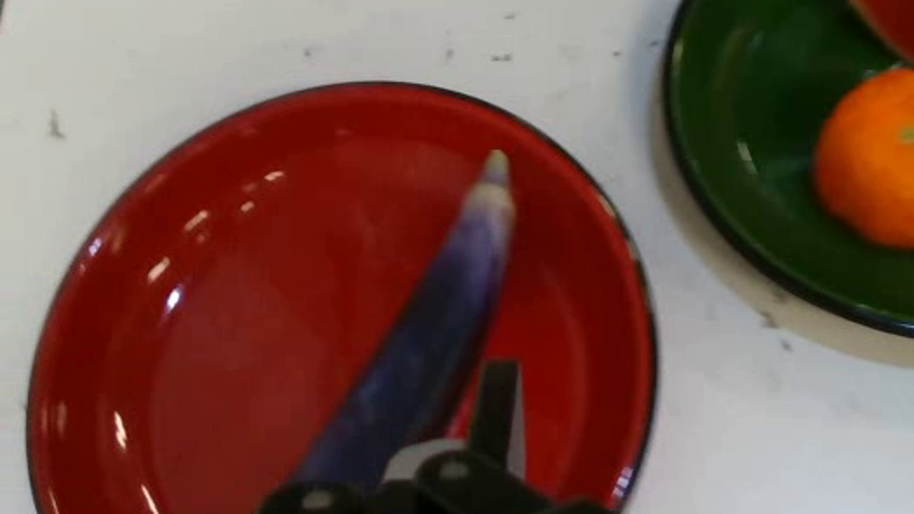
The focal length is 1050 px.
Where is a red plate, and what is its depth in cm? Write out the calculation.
Pixel: (157, 309)
Edge pixels: (27, 421), (635, 249)
Size in the image = √((635 − 27)² + (421 − 249)²) = 632 px
True size ≈ 24.2 cm
Depth = focal length × true size / size in the image = 1050 × 24.2 / 632 = 40.2 cm
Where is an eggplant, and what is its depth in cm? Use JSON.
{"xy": [418, 342], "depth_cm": 40.3}
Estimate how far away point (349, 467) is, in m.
0.378
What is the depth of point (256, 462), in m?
0.418
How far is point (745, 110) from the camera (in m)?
0.460
